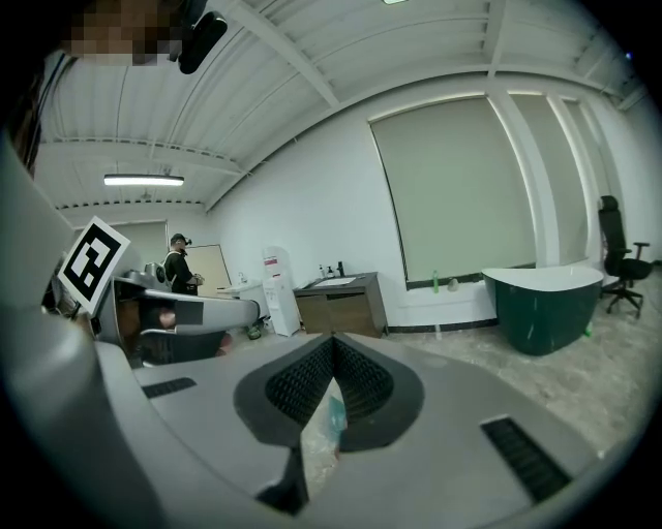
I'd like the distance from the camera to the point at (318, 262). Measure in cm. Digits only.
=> 203.7
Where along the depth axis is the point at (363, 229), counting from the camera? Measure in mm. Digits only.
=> 1687
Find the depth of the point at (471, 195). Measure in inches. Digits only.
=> 48.3
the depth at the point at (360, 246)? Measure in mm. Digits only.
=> 1732
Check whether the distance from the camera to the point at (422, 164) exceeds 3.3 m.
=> no
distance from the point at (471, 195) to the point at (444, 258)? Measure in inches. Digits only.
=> 28.6
